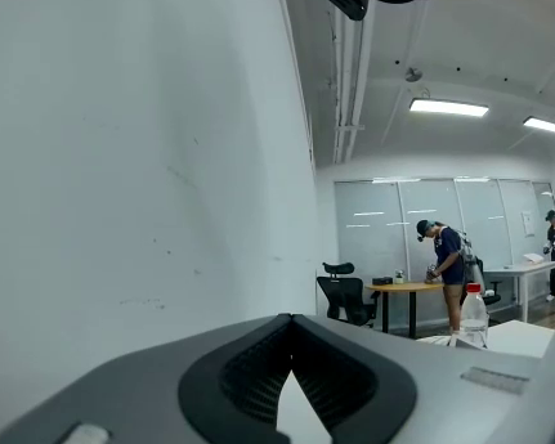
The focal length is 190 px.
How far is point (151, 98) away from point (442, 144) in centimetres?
403.6

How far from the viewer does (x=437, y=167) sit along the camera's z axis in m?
2.579

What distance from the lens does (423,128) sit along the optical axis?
2.703 metres

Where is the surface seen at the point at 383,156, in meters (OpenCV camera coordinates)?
(1.715, -1.088, 2.843)

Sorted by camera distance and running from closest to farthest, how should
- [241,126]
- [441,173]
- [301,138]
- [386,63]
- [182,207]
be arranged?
[182,207], [241,126], [301,138], [386,63], [441,173]

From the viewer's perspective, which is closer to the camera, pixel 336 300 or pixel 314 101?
pixel 336 300

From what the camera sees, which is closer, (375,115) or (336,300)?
(336,300)

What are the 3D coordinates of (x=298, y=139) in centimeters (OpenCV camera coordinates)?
(10.7, -44.4, 99.5)

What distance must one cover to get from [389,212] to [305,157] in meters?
1.998

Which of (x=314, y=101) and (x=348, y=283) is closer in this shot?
(x=348, y=283)

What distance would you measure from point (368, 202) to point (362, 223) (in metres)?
0.343

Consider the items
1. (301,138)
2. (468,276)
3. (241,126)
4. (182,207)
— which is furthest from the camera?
(468,276)

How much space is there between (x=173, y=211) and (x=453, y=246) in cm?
256.5

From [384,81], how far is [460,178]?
202.0cm

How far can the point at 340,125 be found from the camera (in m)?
2.114

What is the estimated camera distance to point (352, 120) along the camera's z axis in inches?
80.22

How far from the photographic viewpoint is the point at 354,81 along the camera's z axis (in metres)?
1.714

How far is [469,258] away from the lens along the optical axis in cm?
165.3

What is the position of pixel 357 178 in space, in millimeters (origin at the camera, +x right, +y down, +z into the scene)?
(1253, -699, 2885)

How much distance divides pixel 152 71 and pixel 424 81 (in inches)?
133.88

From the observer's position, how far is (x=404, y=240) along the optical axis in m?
2.562

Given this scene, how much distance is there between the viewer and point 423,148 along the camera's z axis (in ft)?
8.801

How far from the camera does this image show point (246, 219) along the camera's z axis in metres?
0.301
